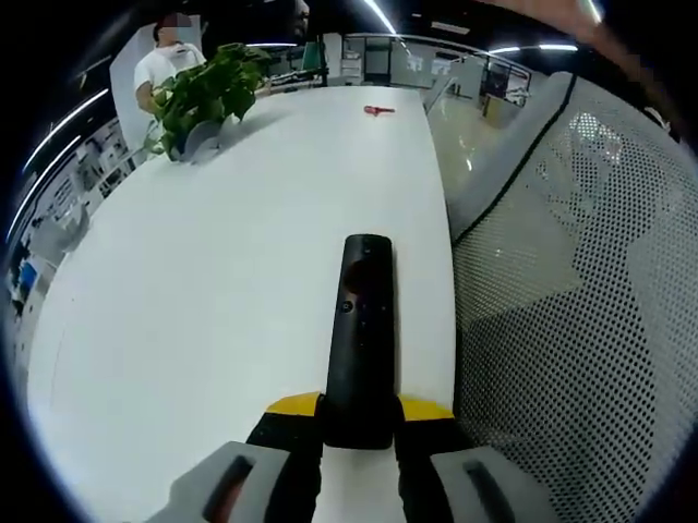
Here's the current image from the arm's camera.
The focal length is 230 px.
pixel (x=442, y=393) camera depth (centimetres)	12.5
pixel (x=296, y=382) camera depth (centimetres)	13.1
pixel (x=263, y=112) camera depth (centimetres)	62.4
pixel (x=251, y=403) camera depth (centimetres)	12.1
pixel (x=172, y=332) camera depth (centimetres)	14.6
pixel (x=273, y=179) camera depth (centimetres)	28.1
